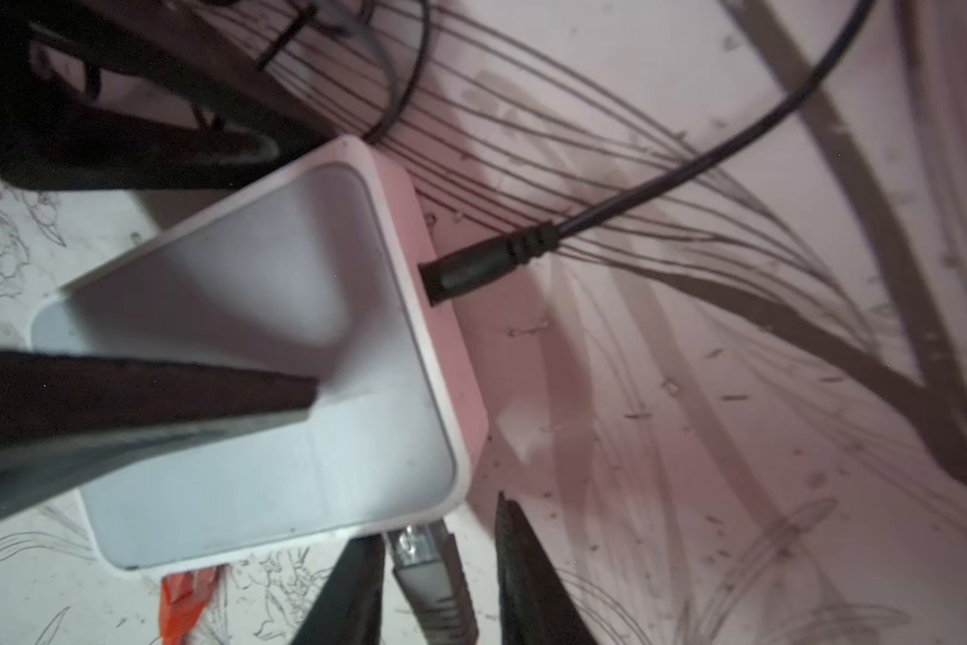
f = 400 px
Operator: If a detector's box for the orange plug at (182, 595) landed squarely on the black power plug at (472, 267), is the box displaced to the left or right of where it belongs?
Robot: right
Operator: A person stands across from the camera looking straight at it. To that person, is the orange plug at (182, 595) on the right or left side of the black power plug at (472, 267)?
Robot: right
Operator: Suppose the picture is drawn on a screen starting at its bottom row. Which shows up first, the black power plug at (472, 267) or the grey plug at (435, 595)?
Robot: the grey plug
Operator: A graduated filter darkens the photo progressively toward its bottom edge. Which of the orange plug at (182, 595) or the black power plug at (472, 267) gets darkened more?
Robot: the orange plug
